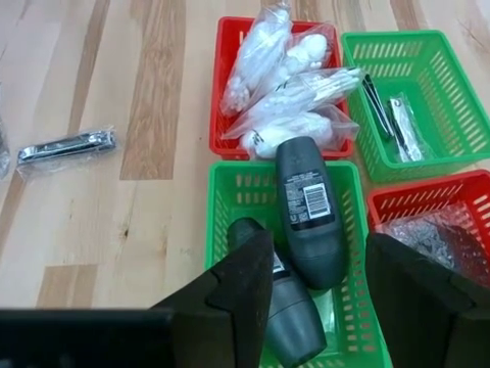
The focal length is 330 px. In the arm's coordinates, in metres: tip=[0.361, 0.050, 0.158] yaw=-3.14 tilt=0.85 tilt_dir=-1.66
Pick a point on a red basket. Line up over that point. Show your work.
Red basket: at (234, 26)
Spot straight below the gripper: (282, 303)
Error right in the picture: about -0.052 m
Error up in the picture: about 0.251 m
Picture right, in the arm's axes = (cos(yaw), sin(yaw)) = (cos(-3.14), sin(-3.14)) = (-1.000, -0.002)
Picture up, in the arm's axes = (-sin(yaw), cos(yaw)) = (0.002, -1.000)
Move = error right * picture right + error up * picture up = -0.052 * (-1.000, -0.002) + 0.251 * (0.002, -1.000) = (0.053, -0.251) m
Target = tip + move = (0.361, 0.050) + (0.053, -0.251) = (0.414, -0.201) m
Length of the move = sqrt(0.053^2 + (-0.251)^2) = 0.257 m
Lined up to begin with (within 0.02 m)? 0.257 >= 0.02, so no
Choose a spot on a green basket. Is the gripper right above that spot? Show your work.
Green basket: at (408, 60)
Spot straight below the gripper: (282, 303)
Error right in the picture: about 0.137 m
Error up in the picture: about 0.258 m
Picture right, in the arm's axes = (cos(yaw), sin(yaw)) = (cos(-3.14), sin(-3.14)) = (-1.000, -0.002)
Picture up, in the arm's axes = (-sin(yaw), cos(yaw)) = (0.002, -1.000)
Move = error right * picture right + error up * picture up = 0.137 * (-1.000, -0.002) + 0.258 * (0.002, -1.000) = (-0.136, -0.258) m
Target = tip + move = (0.361, 0.050) + (-0.136, -0.258) = (0.225, -0.208) m
Length of the move = sqrt((-0.136)^2 + (-0.258)^2) = 0.292 m
Lined up (within 0.02 m)? 0.292 >= 0.02, so no
